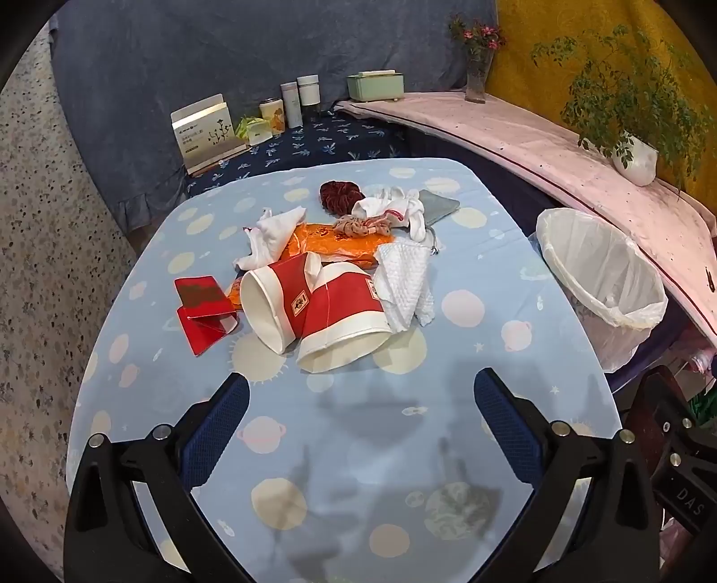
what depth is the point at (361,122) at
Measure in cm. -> approximately 87.7 cm
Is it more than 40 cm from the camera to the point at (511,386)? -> no
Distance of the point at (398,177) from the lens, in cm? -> approximately 47.1 cm
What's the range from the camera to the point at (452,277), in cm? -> approximately 30.2 cm
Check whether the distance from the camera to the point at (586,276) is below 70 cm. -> yes
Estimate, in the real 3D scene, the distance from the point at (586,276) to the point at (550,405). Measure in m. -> approximately 0.374 m
